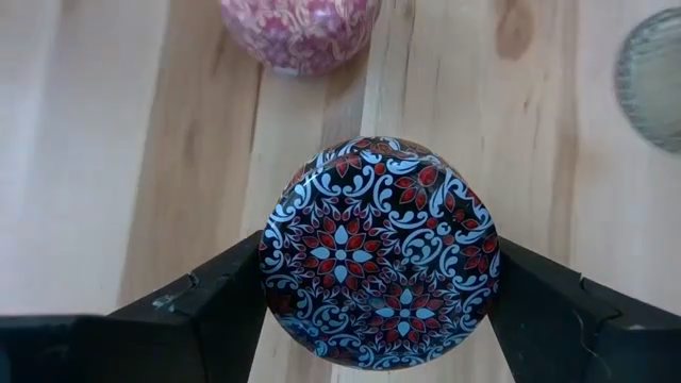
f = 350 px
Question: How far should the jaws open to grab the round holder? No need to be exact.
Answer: About 0.06 m

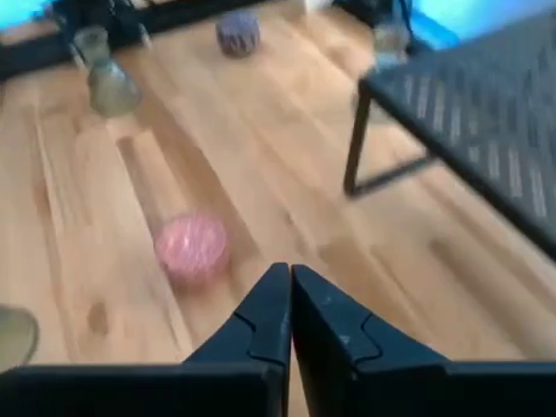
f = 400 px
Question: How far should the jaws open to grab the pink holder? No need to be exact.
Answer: About 0.06 m

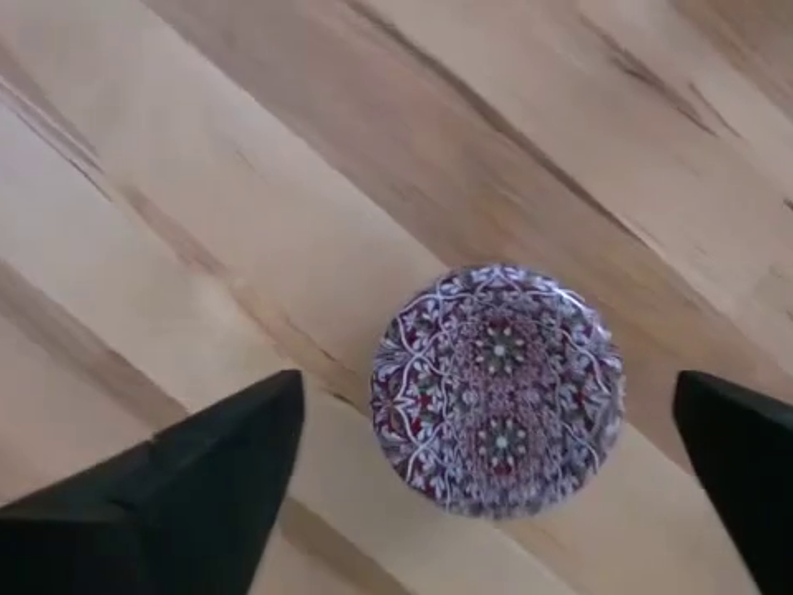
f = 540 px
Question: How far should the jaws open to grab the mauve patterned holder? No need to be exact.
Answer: About 0.06 m

